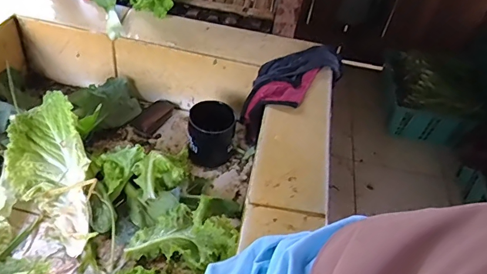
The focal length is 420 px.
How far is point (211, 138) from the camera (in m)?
0.716
